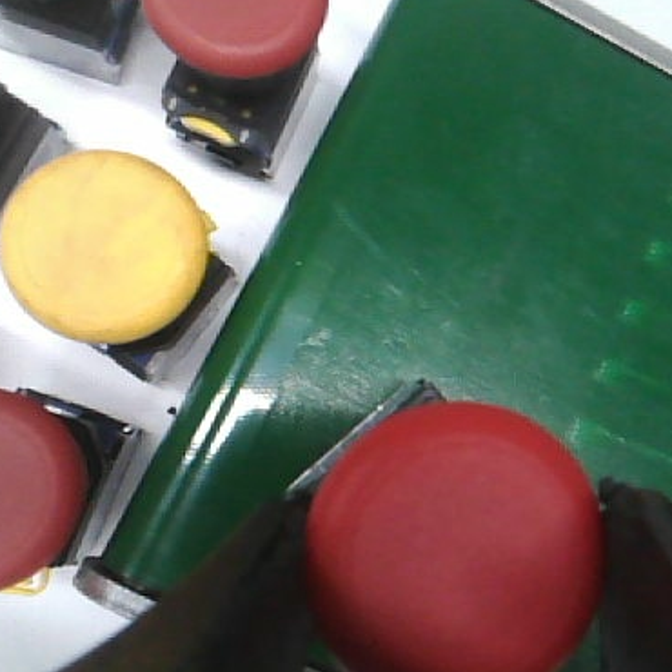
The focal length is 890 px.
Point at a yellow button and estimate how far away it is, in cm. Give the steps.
Pixel: (102, 233)
Edge pixels: (32, 174), (174, 317)
Size in the image = √((174 − 32)² + (317 − 174)²) = 202 px
True size ≈ 3.8 cm
Depth = focal length × true size ÷ size in the image = 890 × 3.8 ÷ 202 = 16.7 cm
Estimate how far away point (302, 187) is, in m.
0.194
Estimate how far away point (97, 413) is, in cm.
22.8
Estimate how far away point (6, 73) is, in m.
0.245
